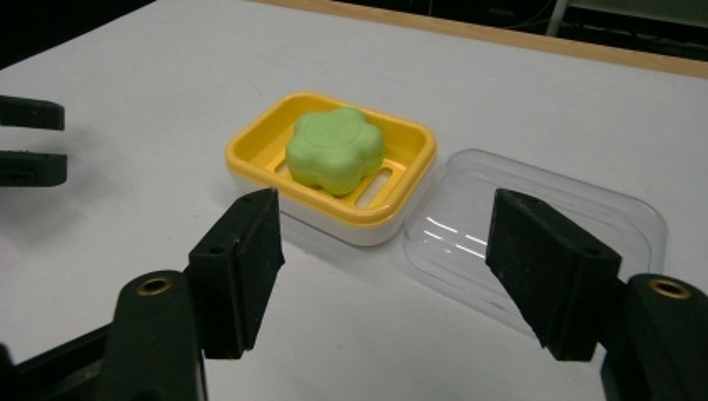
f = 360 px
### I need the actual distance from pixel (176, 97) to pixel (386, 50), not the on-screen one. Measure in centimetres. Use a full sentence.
The actual distance between pixel (176, 97) and pixel (386, 50) is close to 22.4 cm.

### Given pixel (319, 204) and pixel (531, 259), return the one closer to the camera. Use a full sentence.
Of pixel (319, 204) and pixel (531, 259), the lower depth value goes to pixel (531, 259).

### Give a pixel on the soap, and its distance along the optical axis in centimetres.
(334, 149), 22.4 cm

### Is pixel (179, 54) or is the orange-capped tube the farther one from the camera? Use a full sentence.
This image doesn't seem to have an orange-capped tube in it.

